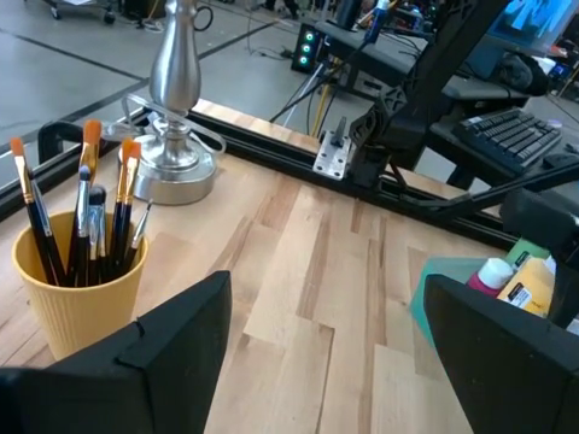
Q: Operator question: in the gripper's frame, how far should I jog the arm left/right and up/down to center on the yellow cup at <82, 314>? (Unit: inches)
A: Left by 5.8in; down by 3.4in.
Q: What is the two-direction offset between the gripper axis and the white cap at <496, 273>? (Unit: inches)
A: Right by 7.6in; down by 5.1in.
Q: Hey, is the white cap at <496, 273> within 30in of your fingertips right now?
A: Yes.
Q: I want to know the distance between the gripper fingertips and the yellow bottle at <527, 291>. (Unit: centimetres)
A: 30.5cm.
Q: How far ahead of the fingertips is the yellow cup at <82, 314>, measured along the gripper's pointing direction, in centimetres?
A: 11.8cm.
